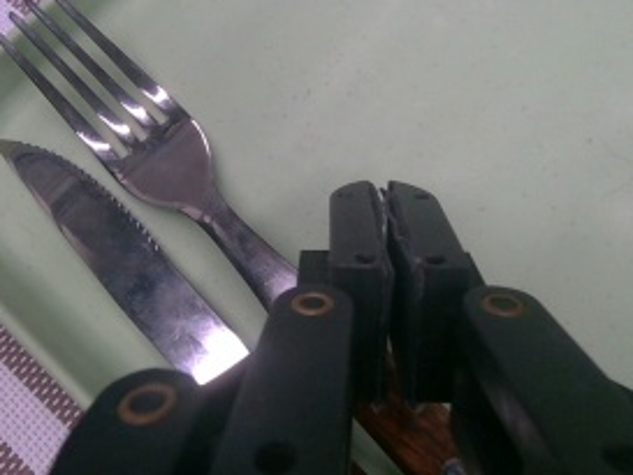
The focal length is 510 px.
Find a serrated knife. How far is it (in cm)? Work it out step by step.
Pixel: (133, 269)
Opposite edges: (93, 272), (142, 230)
Size in the image = sqrt((142 - 93)^2 + (272 - 230)^2) = 65 px
Physical size ≈ 1.5 cm
Depth = focal length * physical size / size in the image = 510 * 1.5 / 65 = 11.8 cm
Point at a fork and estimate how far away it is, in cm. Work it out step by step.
Pixel: (158, 156)
Opposite edges: (118, 181), (187, 112)
Size in the image = sqrt((187 - 118)^2 + (181 - 112)^2) = 98 px
Physical size ≈ 2.5 cm
Depth = focal length * physical size / size in the image = 510 * 2.5 / 98 = 13.0 cm
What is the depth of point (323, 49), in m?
0.134
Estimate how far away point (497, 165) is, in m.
0.122
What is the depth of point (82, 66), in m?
0.134
